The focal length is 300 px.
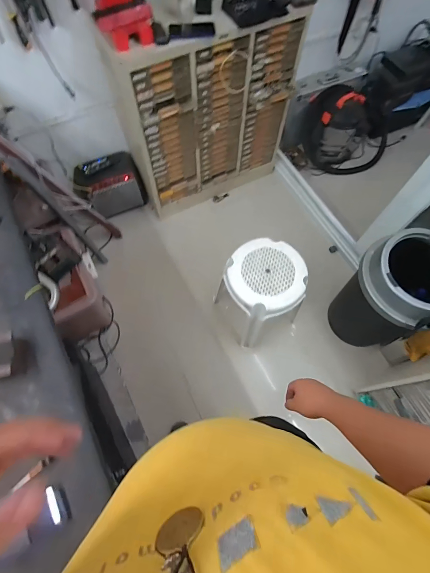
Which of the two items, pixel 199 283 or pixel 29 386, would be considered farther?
pixel 199 283

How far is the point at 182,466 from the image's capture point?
1.143ft

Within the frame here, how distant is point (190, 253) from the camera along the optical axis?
1922 mm

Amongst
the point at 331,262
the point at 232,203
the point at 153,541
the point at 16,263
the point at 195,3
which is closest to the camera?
the point at 153,541

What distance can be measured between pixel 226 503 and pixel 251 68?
1.509 metres

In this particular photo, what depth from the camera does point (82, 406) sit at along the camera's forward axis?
2.369 ft

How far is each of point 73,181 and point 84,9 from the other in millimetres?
768

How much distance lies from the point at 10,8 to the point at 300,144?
1680 mm

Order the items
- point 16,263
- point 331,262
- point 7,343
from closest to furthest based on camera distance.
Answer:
point 7,343
point 16,263
point 331,262

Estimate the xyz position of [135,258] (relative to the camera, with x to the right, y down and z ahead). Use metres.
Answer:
(-0.489, -0.172, 1.829)

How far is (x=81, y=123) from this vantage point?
1470 mm

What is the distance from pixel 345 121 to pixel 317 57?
0.395 m

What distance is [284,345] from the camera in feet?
5.860

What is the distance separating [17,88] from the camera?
1230mm

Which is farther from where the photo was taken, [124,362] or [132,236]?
[132,236]

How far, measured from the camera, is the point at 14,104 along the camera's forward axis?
125.8 cm

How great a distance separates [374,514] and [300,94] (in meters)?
2.145

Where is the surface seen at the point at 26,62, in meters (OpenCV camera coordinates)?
(-0.733, -0.873, 1.167)

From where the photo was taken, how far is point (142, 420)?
1.409m

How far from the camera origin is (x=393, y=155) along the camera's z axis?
213.2 cm

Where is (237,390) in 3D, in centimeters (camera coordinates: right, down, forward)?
(11.5, 52.5, 150.9)

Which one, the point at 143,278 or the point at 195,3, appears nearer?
the point at 195,3

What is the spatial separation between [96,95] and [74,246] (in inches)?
28.69
